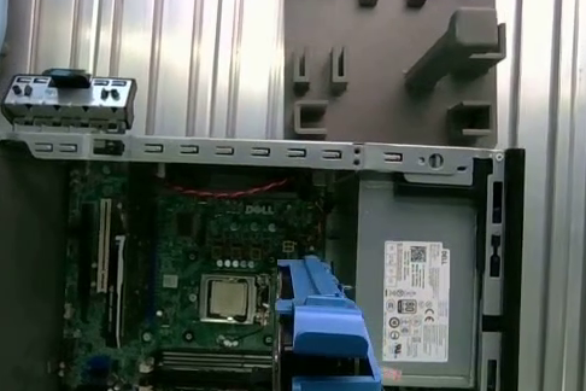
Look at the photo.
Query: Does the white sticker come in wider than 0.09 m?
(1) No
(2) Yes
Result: (1) No
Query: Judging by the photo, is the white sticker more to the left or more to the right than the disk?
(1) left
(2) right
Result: (2) right
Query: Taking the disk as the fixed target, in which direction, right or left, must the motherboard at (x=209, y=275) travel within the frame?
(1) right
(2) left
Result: (1) right
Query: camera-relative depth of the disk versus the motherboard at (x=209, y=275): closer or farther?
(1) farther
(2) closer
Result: (2) closer
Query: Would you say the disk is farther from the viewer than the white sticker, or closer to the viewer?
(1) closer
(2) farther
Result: (1) closer
